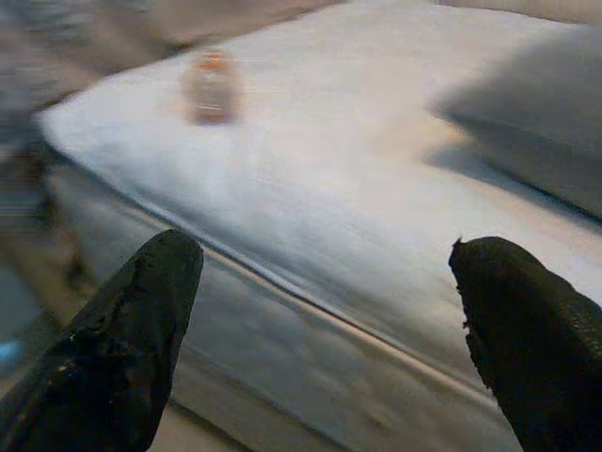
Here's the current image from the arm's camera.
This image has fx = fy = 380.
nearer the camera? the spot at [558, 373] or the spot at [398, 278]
spot at [558, 373]

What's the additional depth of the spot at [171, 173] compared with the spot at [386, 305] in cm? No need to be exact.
9

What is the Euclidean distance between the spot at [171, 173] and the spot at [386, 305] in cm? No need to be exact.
29

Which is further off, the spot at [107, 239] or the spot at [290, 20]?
spot at [290, 20]

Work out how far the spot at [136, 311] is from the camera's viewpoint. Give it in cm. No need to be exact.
7

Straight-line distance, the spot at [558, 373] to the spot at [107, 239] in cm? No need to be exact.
54

